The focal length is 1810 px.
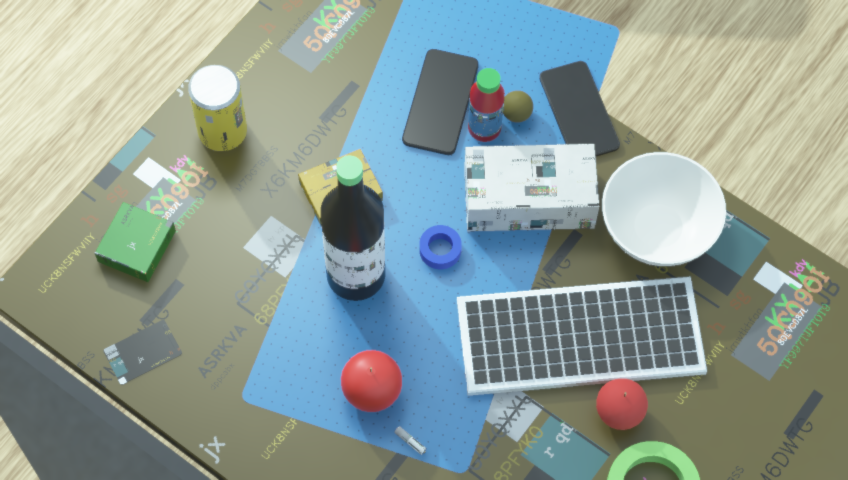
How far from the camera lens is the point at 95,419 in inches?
83.02

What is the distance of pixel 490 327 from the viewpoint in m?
2.28

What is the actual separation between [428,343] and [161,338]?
338 millimetres

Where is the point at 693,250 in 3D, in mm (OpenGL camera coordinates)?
(346, -13, -2321)

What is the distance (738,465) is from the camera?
2.22 metres

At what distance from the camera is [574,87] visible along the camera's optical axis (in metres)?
2.43

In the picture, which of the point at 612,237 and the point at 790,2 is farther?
the point at 790,2

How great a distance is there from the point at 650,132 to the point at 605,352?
1086 mm

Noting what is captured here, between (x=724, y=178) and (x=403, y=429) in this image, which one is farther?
(x=724, y=178)

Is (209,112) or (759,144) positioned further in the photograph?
(759,144)

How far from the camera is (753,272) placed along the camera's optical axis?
2.33m

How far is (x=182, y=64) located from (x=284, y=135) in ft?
3.20

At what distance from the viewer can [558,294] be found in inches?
90.46

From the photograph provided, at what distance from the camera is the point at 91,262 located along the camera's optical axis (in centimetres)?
232.9

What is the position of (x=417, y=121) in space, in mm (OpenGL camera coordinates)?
(-9, 158, -2410)

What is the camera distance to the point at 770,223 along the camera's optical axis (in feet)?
7.75

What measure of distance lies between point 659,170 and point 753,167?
37.09 inches
